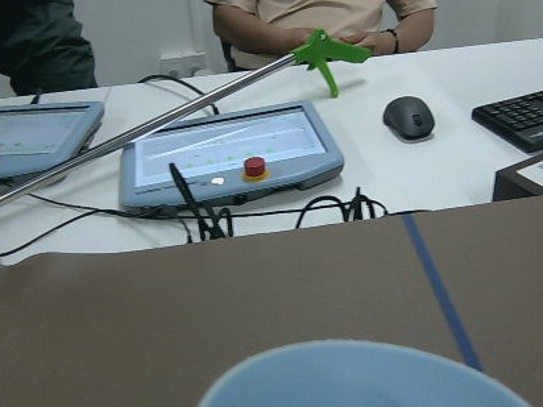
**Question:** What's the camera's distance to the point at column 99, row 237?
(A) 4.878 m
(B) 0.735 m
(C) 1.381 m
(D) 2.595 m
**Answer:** (B) 0.735 m

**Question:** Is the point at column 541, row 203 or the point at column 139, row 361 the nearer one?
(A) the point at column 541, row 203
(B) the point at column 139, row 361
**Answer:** (B) the point at column 139, row 361

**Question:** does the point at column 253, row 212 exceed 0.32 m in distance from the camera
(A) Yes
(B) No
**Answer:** (A) Yes

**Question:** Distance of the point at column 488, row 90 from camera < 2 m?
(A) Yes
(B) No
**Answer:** (A) Yes

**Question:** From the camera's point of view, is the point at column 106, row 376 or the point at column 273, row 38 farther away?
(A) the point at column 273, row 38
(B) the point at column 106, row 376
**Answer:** (A) the point at column 273, row 38

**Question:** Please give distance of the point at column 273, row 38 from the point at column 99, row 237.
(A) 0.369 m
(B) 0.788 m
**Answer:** (B) 0.788 m

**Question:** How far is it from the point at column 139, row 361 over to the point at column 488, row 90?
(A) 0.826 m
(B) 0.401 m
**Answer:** (A) 0.826 m

